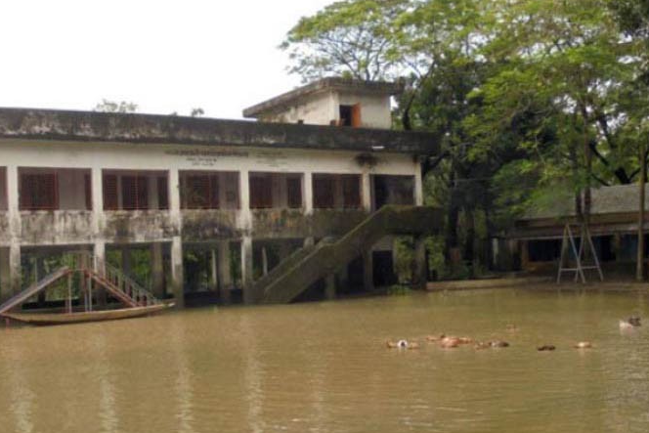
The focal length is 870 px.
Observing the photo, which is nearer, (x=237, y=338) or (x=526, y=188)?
(x=237, y=338)

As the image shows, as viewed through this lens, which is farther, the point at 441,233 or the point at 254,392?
the point at 441,233

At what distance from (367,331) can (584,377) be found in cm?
665

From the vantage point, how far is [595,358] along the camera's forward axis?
38.7 feet

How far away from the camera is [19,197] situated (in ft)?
78.6

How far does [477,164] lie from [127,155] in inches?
551

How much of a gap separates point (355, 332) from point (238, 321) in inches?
193

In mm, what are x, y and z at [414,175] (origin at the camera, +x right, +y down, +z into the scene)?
(3298, -1504, 32067)

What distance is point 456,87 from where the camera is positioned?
3235cm

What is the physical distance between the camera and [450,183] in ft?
114

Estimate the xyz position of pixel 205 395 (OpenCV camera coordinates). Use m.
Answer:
(-1.35, 2.03, 9.92)

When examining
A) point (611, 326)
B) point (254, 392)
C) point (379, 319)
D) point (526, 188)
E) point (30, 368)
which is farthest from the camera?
point (526, 188)

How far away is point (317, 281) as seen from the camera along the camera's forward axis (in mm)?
30122

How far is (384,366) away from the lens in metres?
11.7

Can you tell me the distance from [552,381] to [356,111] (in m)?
22.2

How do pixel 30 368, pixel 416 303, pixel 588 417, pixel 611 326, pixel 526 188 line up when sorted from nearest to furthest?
pixel 588 417, pixel 30 368, pixel 611 326, pixel 416 303, pixel 526 188

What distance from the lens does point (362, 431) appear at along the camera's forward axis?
25.5 ft

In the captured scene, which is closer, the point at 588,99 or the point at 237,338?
the point at 237,338

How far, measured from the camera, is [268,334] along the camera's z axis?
16823mm

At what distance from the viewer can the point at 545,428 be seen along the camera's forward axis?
7661mm

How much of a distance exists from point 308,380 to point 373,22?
23.6 m

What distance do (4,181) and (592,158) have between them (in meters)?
21.0

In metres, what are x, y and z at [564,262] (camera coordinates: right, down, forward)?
(8.38, 1.60, 31.00)
